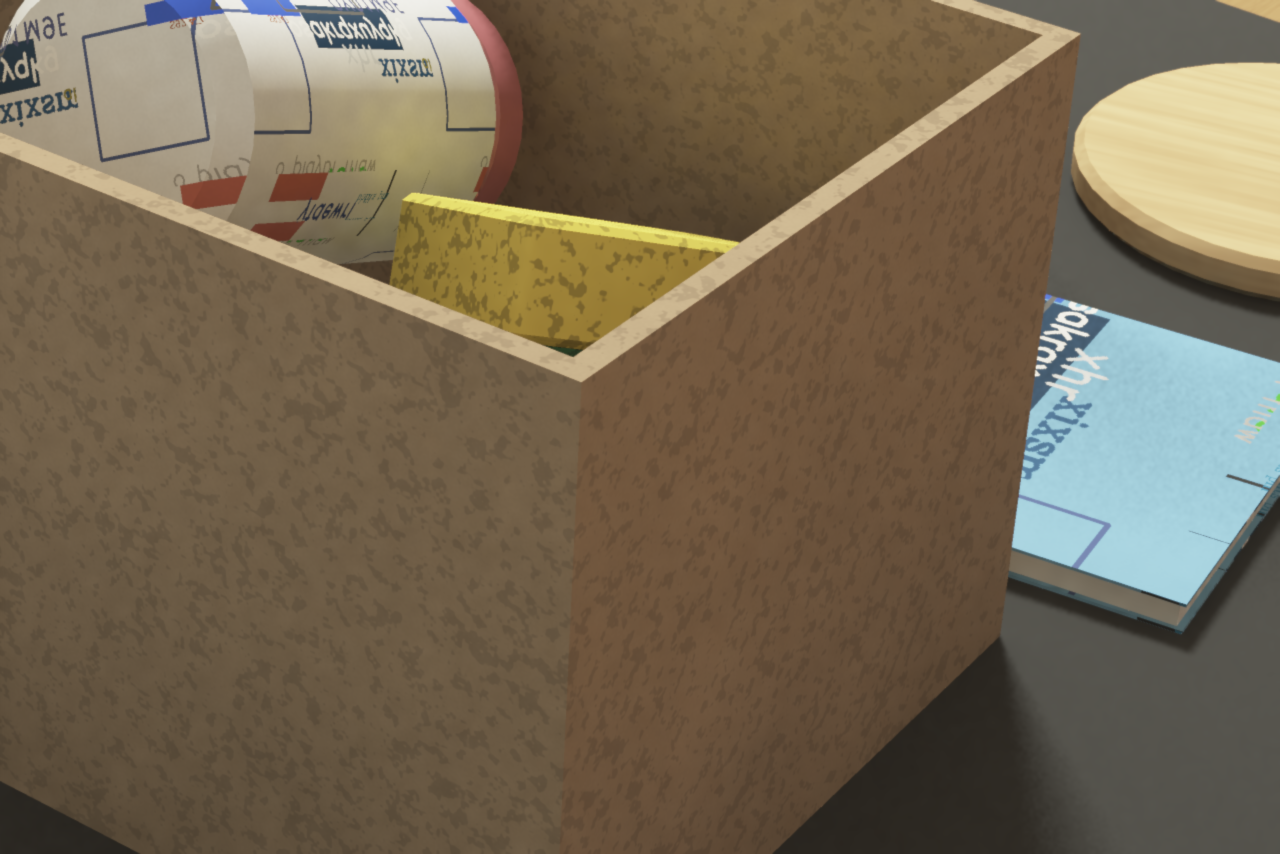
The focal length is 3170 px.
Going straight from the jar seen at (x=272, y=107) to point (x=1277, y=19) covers two hundred sixty centimetres.
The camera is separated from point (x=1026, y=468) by eighty-seven centimetres.
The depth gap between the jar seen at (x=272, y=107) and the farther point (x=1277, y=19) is two hundred forty-seven centimetres.
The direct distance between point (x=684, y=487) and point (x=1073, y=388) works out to thirty centimetres.
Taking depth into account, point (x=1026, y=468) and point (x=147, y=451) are twenty-nine centimetres apart.
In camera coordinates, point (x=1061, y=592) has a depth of eighty-four centimetres.
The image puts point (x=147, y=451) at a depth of sixty-seven centimetres.
